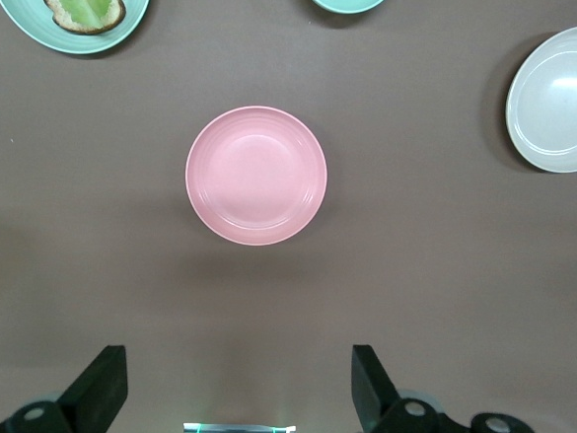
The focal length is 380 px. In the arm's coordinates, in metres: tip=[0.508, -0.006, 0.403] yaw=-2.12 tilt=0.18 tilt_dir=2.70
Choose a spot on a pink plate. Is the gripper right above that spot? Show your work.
Pink plate: pixel (255, 178)
Where the gripper would land: (251, 177)
Offset right in the picture: about 0.006 m
Offset up in the picture: about -0.001 m
Picture right, in the arm's axes = (cos(yaw), sin(yaw)) = (cos(-2.12), sin(-2.12)) = (-0.522, -0.853)
Picture up, in the arm's axes = (-sin(yaw), cos(yaw)) = (0.853, -0.522)
Move = offset right * picture right + offset up * picture up = 0.006 * (-0.522, -0.853) + (-0.001) * (0.853, -0.522) = (-0.004, -0.005) m
Goal = tip + move = (0.508, -0.006) + (-0.004, -0.005) = (0.504, -0.011) m
Length of the move = sqrt((-0.004)^2 + (-0.005)^2) = 0.006 m
Lined up (within 0.02 m)? 0.006 < 0.02, so yes
